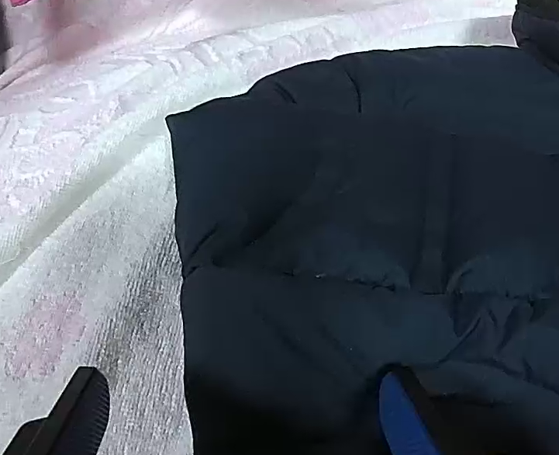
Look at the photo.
Measured from the camera, pixel <485, 288> is 0.116 meters away.
Pixel <25, 161> has a depth from the camera of 0.244 meters.
Pixel <355, 189> lies at roughly 0.146 meters from the camera.
